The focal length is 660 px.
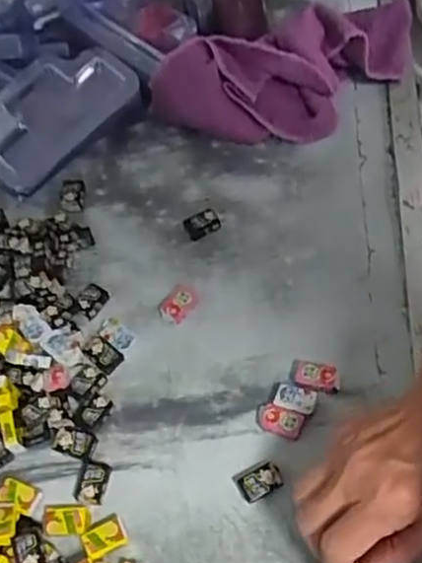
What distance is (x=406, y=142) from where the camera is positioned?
0.550 meters

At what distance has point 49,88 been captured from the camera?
1.918 ft

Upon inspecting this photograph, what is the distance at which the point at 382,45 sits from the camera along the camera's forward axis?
59.6cm

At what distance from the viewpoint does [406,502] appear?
1.024ft

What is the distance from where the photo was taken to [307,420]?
424 millimetres

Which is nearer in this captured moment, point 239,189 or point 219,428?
point 219,428

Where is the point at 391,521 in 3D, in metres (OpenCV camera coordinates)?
(0.090, 0.119, 0.314)

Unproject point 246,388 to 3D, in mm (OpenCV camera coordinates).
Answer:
(24, 73, 444)

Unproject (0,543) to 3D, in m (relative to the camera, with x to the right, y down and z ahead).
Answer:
(-0.125, 0.156, 0.389)

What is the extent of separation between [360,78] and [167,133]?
179 millimetres

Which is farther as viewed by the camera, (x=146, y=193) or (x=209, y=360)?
(x=146, y=193)

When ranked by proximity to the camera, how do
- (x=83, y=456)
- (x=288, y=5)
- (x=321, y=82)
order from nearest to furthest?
1. (x=83, y=456)
2. (x=321, y=82)
3. (x=288, y=5)

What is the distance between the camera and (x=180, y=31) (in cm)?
60.1

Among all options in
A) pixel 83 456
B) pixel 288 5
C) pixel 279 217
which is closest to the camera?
pixel 83 456

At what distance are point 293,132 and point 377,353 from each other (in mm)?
211

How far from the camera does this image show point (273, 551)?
0.388m

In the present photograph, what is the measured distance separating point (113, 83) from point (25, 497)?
351mm

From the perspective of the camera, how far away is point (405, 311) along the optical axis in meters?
0.465

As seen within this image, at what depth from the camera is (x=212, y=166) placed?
1.851 ft

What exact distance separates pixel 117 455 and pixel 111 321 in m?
0.098

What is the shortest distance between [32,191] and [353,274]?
0.265m

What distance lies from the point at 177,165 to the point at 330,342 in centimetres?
21.0

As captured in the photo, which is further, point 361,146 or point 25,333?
point 361,146
